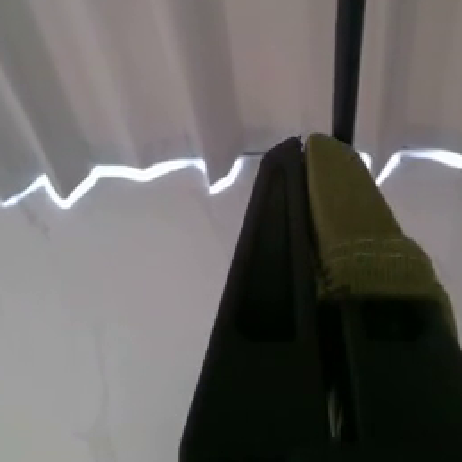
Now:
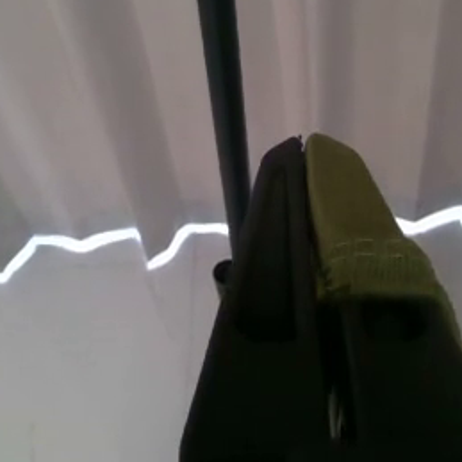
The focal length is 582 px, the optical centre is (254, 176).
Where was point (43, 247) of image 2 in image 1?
[105, 178]
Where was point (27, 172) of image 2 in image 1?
[97, 100]
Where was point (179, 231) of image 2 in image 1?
[238, 159]
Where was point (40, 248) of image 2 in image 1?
[102, 179]
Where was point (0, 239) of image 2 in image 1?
[68, 167]
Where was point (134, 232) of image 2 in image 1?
[198, 159]
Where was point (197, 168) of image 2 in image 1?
[258, 103]
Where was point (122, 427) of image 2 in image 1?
[182, 337]
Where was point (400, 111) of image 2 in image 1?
[461, 53]
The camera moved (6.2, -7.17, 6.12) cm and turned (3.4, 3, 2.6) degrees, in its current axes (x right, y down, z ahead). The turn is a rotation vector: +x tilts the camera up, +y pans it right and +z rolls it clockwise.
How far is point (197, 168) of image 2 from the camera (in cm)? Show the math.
Match in image 1: (258, 103)
Lens distortion: small
With the camera's turn undone = (258, 103) rotated by (-3.4, -3, -2.6) degrees = (225, 138)
Parallax in y = 138 − 168 = -30 px
Pixels from centre = 138 − 176 = -38 px
Depth = (focal length × move down − pixels from centre × move ahead) ÷ parallax = (582 × (-7.17) − (-38) × 6.12) ÷ (-30) = (-4172.94 − (-232.56)) ÷ (-30) = -3940.38 ÷ (-30) = 131.3 cm
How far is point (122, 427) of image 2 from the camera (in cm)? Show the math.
Match in image 1: (182, 337)
Lens distortion: small
With the camera's turn undone = (182, 337) rotated by (-3.4, -3, -2.6) degrees = (158, 380)
Parallax in y = 380 − 427 = -47 px
Pixels from centre = 380 − 176 = 204 px
Depth = (focal length × move down − pixels from centre × move ahead) ÷ parallax = (582 × (-7.17) − 204 × 6.12) ÷ (-47) = (-4172.94 − 1248.48) ÷ (-47) = -5421.42 ÷ (-47) = 115.3 cm
